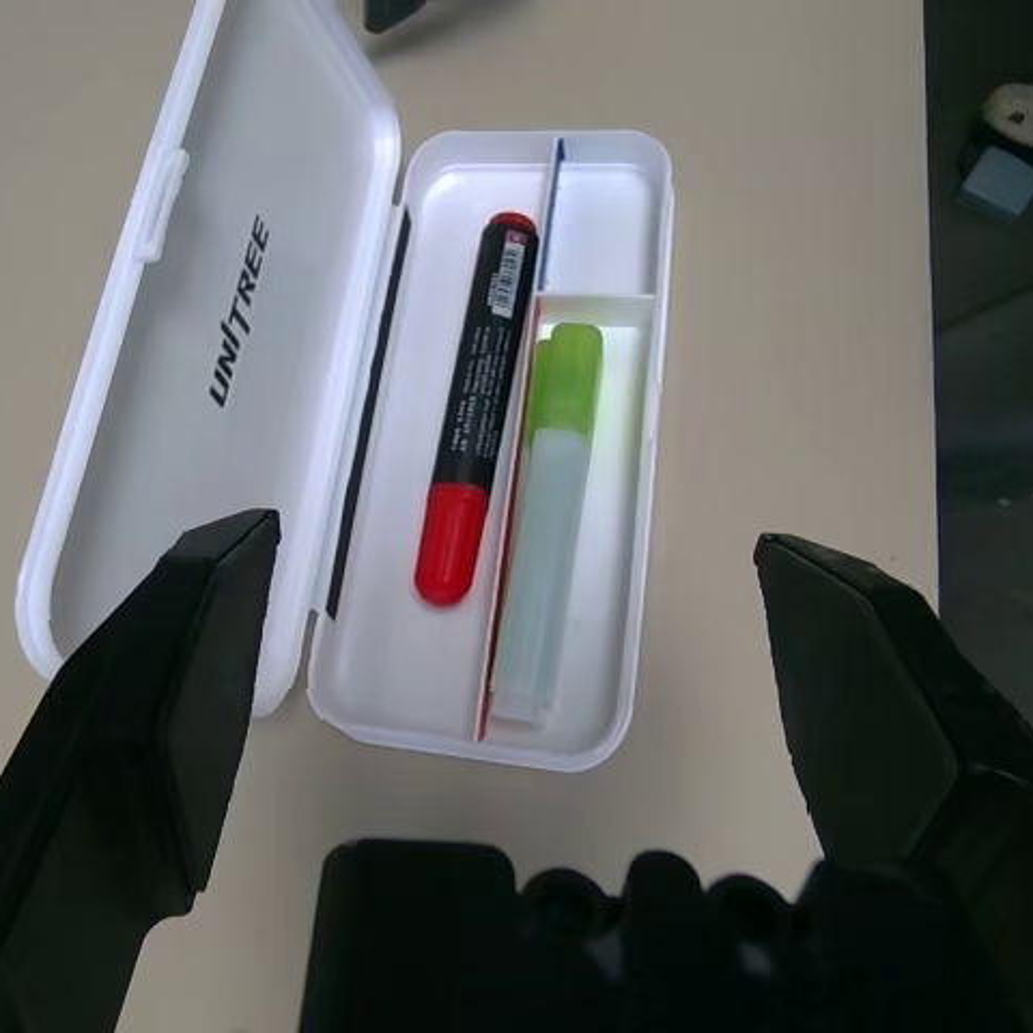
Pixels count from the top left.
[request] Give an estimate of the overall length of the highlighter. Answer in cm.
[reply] roughly 11.2 centimetres
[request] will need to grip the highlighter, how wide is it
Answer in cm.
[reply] roughly 1.8 centimetres
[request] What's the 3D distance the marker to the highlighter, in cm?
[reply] roughly 4.2 centimetres
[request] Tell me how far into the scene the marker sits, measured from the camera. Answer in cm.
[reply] roughly 24.6 centimetres
